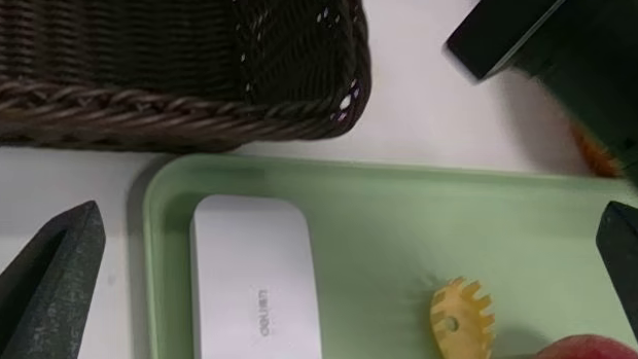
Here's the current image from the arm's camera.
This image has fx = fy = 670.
Operator: depth from camera for point (465, 112)
A: 30 cm B: 48 cm
Robot: B
Operator: Where along the depth axis is point (394, 332), counting from the camera?
A: 38 cm B: 25 cm
Robot: A
Operator: farther from camera: point (473, 178) or point (343, 286)?
A: point (473, 178) B: point (343, 286)
Robot: A
Operator: Depth of point (414, 275) from the viewer?
A: 40 cm B: 26 cm C: 62 cm
Robot: A
Operator: Can you tell how far point (539, 343) is from the camera?
A: 19 cm B: 42 cm C: 28 cm D: 62 cm
Robot: B
